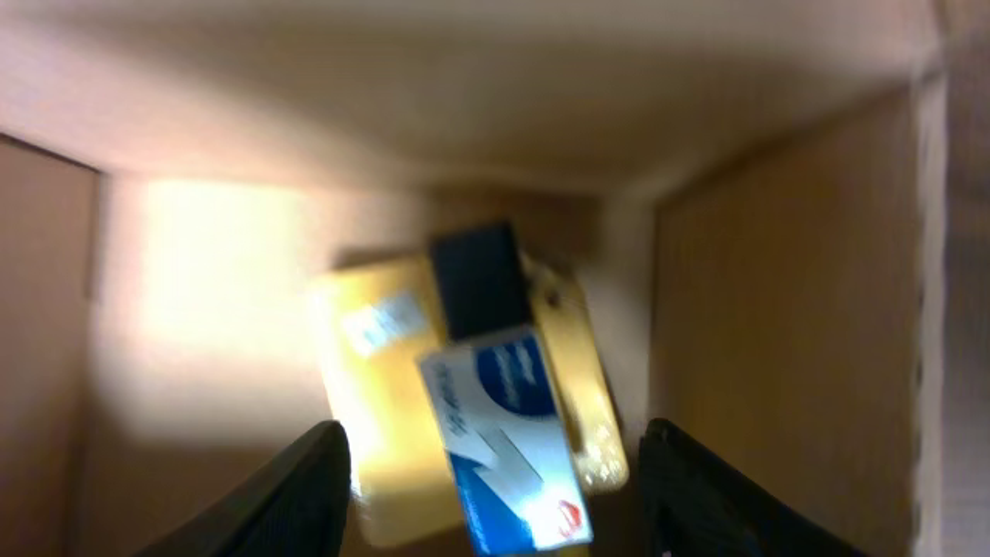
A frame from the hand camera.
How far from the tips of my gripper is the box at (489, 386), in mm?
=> Close to 24 mm.
